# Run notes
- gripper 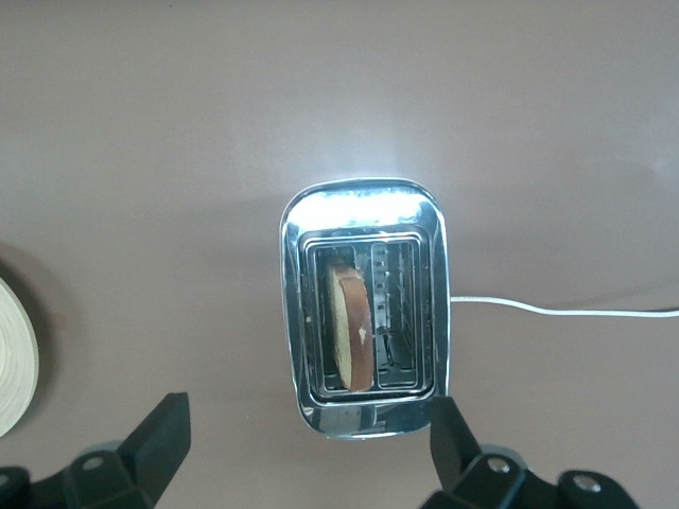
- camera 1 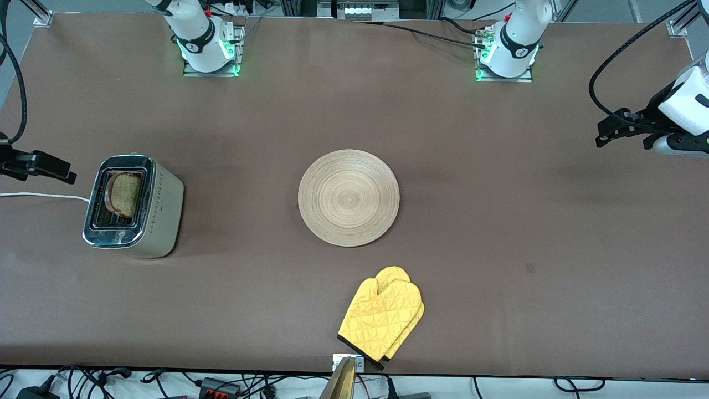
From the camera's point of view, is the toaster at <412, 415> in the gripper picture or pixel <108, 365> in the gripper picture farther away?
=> Pixel <108, 365> in the gripper picture.
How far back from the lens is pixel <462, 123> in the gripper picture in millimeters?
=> 531 mm.
